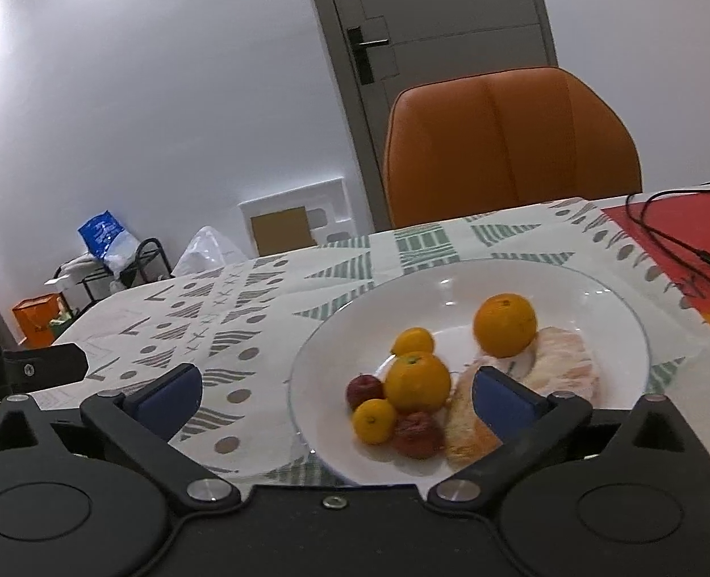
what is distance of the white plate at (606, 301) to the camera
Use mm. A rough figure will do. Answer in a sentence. The white plate at (606, 301) is at a depth of 234 mm.
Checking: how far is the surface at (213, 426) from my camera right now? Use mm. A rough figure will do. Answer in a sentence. The depth of the surface at (213, 426) is 272 mm.
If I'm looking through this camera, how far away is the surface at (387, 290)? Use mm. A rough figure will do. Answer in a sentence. The camera depth at the surface at (387, 290) is 315 mm.
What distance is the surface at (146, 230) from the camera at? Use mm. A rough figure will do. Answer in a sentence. The z-distance from the camera to the surface at (146, 230) is 1860 mm.
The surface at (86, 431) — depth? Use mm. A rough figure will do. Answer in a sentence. The surface at (86, 431) is at a depth of 73 mm.
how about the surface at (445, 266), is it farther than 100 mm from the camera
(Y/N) Y
